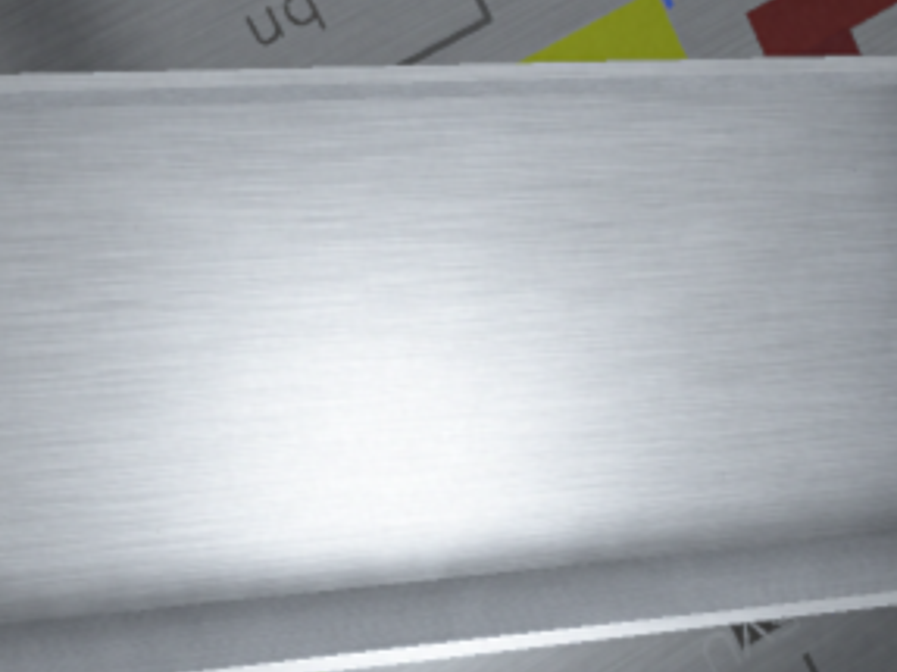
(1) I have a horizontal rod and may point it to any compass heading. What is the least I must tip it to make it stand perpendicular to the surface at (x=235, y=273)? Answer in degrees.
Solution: 90°.
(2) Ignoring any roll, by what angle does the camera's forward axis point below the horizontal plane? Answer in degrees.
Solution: 77°.
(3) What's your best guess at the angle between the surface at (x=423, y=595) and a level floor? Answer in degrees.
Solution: 89°.
